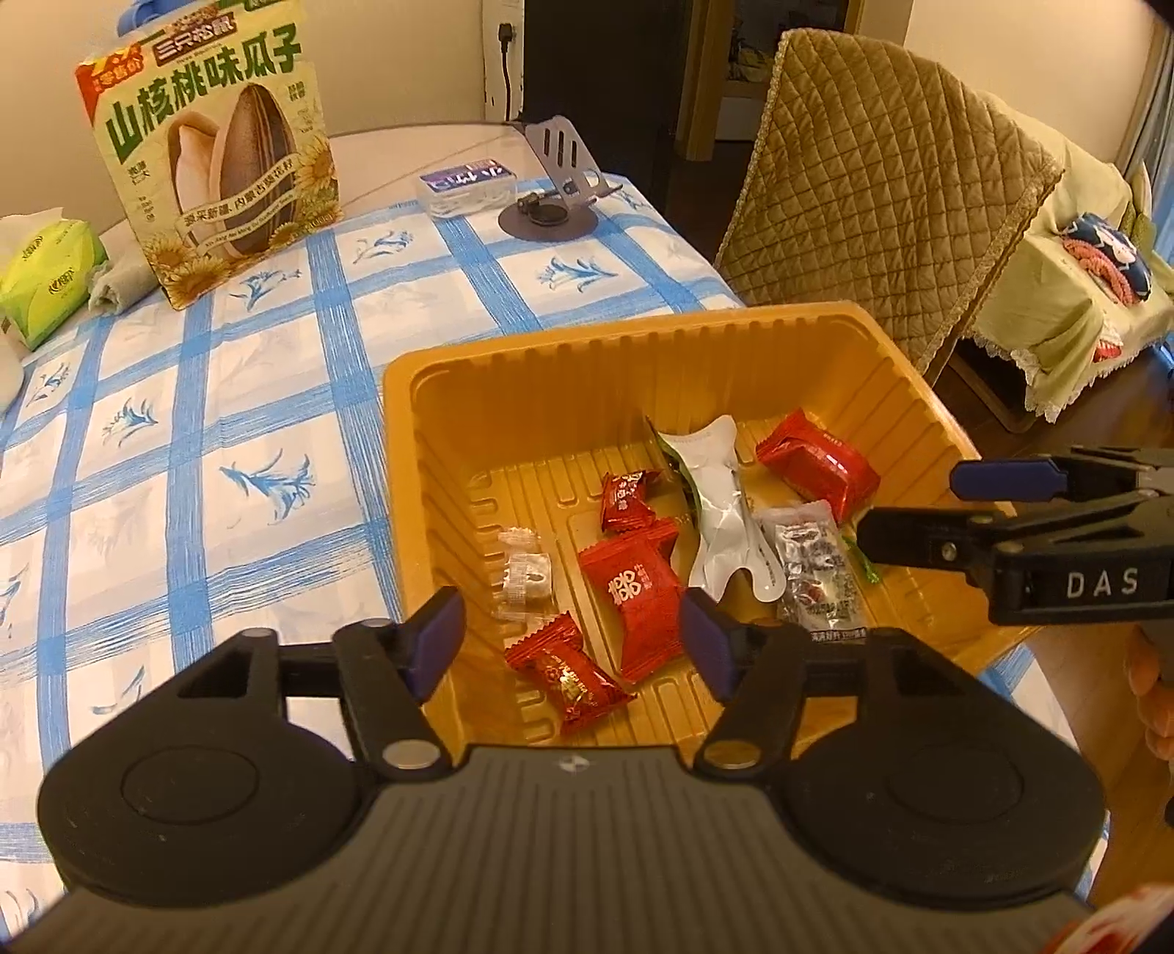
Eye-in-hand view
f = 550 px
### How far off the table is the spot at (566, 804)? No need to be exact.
around 170 mm

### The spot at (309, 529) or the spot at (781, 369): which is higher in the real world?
the spot at (781, 369)

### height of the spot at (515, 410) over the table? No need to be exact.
around 34 mm

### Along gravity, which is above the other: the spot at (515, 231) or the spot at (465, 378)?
the spot at (465, 378)

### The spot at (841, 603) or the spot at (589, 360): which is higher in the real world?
the spot at (589, 360)

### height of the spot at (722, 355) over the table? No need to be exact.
around 46 mm

